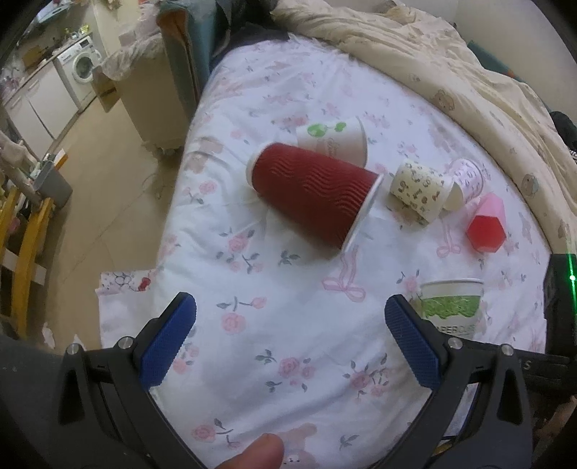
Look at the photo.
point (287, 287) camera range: 207 mm.
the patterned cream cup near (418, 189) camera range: 225 mm.
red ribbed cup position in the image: (314, 202)
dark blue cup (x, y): Not visible.
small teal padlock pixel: Small teal padlock not found.
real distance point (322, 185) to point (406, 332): 134 mm.
